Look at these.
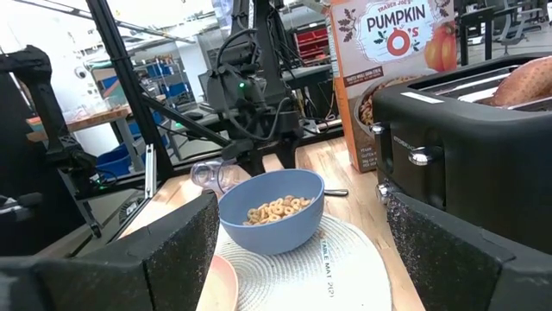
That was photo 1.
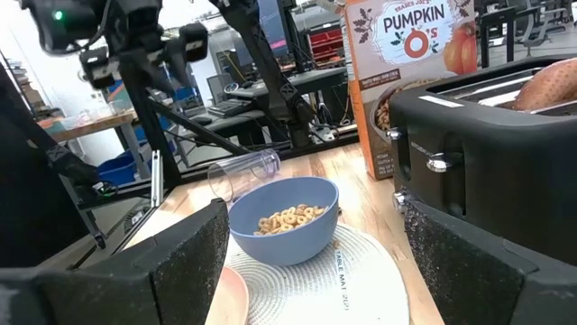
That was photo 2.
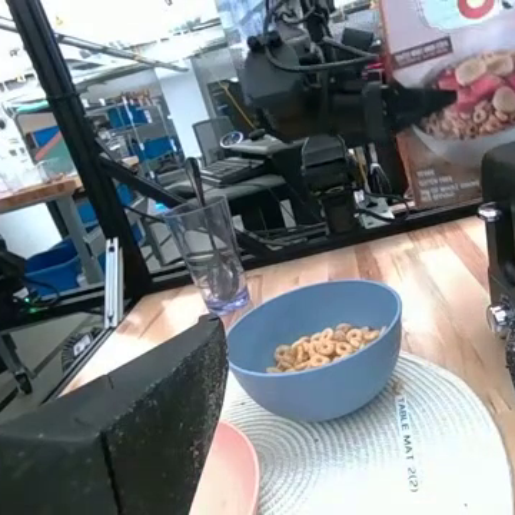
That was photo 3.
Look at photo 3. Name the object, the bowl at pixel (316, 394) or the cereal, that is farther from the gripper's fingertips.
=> cereal
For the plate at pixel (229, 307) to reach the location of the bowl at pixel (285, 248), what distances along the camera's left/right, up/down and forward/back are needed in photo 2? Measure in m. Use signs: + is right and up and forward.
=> [0.061, 0.065, 0.001]
